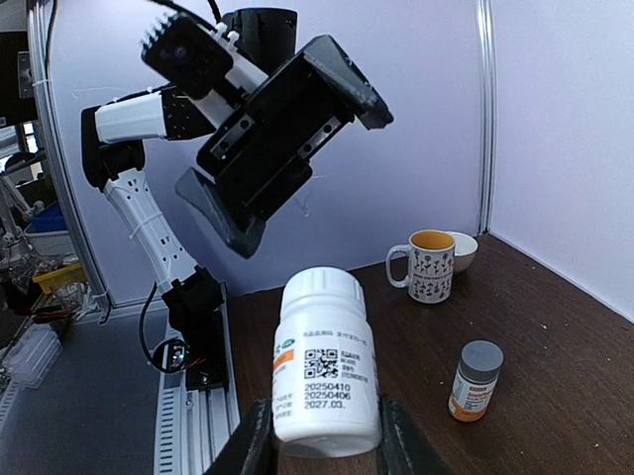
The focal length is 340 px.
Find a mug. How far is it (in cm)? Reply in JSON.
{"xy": [434, 267], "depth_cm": 57.0}
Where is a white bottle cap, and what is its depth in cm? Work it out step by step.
Position in the image: (324, 286)
Endpoints: (283, 294), (362, 293)
Size in pixels = √((362 - 283)² + (294 - 293)²) = 79 px
Physical size ≈ 2.7 cm
Depth = focal length · physical size / size in pixels = 340 · 2.7 / 79 = 11.6 cm
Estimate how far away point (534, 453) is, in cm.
29.6
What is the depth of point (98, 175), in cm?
41.9
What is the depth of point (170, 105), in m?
0.30
